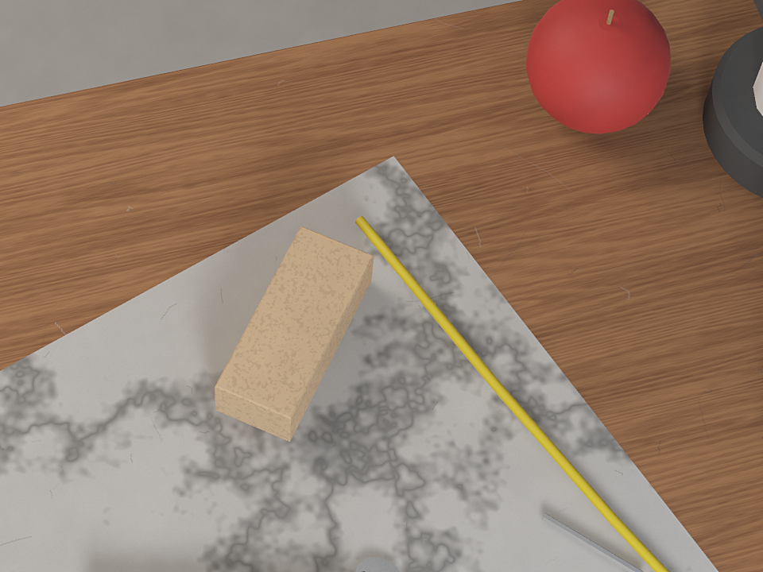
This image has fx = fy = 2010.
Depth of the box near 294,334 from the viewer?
It's 1044 millimetres away.
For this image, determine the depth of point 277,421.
1031 millimetres from the camera.
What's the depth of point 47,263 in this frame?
Estimated at 1090 millimetres.
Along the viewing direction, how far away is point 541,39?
I'd estimate 1109 millimetres.
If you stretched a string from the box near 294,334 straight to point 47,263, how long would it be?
About 148 millimetres, straight-line.
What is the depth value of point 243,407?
It's 1035 millimetres away.
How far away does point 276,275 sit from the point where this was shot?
That's 1060 millimetres.
